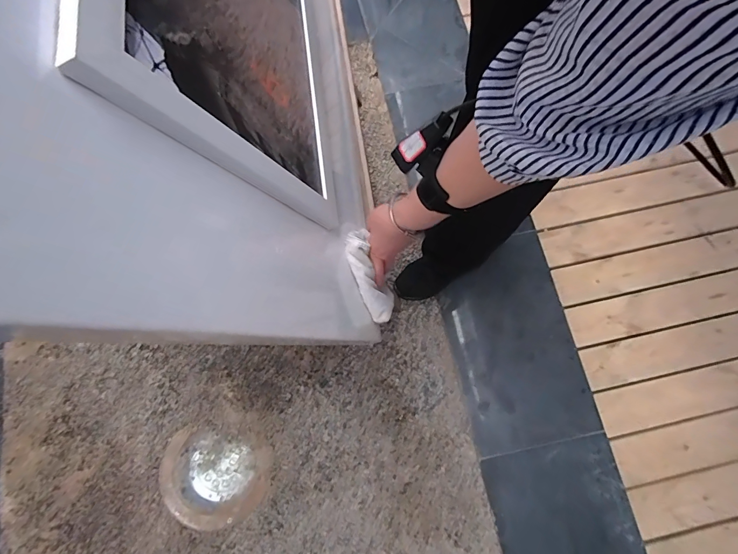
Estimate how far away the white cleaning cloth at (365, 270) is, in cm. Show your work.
Opposite edges: (351, 231), (388, 322)
Real size ≈ 14.0 cm
Size in the image = √((388 − 351)² + (322 − 231)²) = 98 px
Focal length ≈ 370 px
Depth = focal length × real size ÷ size in the image = 370 × 14.0 ÷ 98 = 52.9 cm
